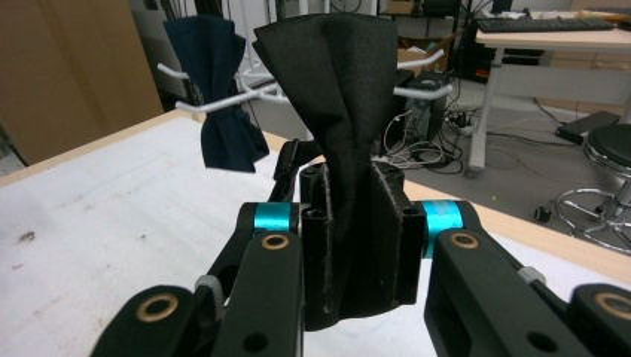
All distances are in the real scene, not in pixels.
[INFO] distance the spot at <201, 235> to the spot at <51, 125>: 1.8 m
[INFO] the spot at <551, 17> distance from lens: 1.3 m
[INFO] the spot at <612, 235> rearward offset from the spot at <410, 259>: 1.0 m
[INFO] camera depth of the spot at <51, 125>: 1.6 m
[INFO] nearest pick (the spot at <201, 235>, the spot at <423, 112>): the spot at <201, 235>
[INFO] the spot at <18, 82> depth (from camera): 1.5 m
